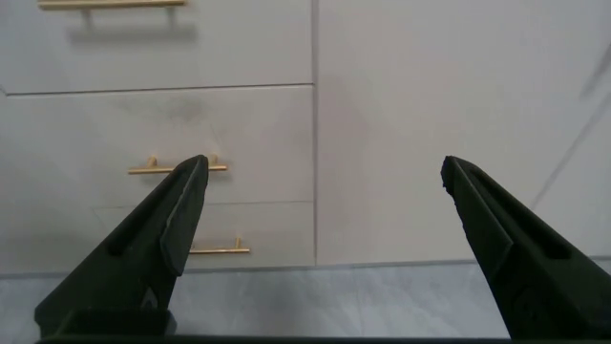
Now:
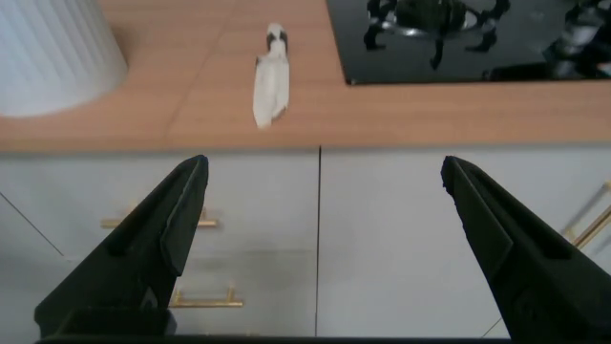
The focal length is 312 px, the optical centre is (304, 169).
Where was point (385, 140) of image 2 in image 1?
out of view
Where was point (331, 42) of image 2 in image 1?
out of view
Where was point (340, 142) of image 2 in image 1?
out of view
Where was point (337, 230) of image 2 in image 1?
[335, 46]
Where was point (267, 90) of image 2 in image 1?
out of view
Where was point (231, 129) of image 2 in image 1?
out of view
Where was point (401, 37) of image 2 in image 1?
out of view
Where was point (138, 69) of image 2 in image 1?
out of view
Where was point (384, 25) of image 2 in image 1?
out of view
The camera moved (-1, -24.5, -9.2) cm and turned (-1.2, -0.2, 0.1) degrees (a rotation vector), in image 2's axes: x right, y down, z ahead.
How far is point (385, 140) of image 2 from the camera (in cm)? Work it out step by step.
In image 1: out of view, so can't triangulate
Depth by eye ≈ 30.7 cm
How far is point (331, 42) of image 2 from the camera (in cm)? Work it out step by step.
In image 1: out of view, so can't triangulate
Depth by eye ≈ 43.1 cm
